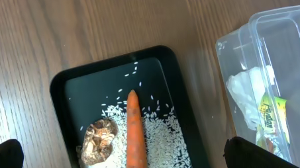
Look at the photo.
> How far forward of the tool tip is the carrot located at 136,140, along the tool axis? A rough figure will do.
0.17 meters forward.
> Please say whether the carrot located at 136,140 lies to the right of the robot's hand.
yes
